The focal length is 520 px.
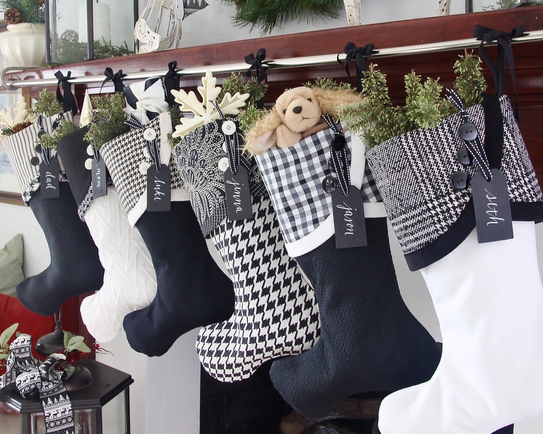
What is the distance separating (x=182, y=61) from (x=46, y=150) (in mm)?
461

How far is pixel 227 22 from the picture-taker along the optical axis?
1312 mm

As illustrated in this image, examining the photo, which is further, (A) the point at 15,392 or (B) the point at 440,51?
(A) the point at 15,392

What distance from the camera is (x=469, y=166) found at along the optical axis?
0.65 meters

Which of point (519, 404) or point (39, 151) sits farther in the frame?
point (39, 151)

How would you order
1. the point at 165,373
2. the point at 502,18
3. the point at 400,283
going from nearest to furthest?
the point at 502,18, the point at 400,283, the point at 165,373

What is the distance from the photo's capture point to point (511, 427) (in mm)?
783

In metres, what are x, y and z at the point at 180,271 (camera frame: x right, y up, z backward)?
(-0.18, -0.11, -1.04)

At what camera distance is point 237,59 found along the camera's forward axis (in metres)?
0.92

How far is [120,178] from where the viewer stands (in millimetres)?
1031

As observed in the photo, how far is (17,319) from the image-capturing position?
208 cm

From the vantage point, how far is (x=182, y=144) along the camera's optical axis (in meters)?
0.92

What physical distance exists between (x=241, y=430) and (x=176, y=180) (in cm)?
74

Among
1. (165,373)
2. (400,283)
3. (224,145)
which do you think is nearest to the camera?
(224,145)

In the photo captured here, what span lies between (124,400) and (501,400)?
129 cm

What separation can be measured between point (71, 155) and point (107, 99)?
0.17m

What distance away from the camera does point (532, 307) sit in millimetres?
671

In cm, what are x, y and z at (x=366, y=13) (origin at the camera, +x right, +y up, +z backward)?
(20, 43, -110)

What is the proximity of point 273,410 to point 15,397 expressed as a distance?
734 mm

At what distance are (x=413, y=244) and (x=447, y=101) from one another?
0.19m

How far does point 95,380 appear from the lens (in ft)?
5.22

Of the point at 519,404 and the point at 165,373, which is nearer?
the point at 519,404

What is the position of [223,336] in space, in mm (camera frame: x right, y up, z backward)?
(-88, -219, -946)
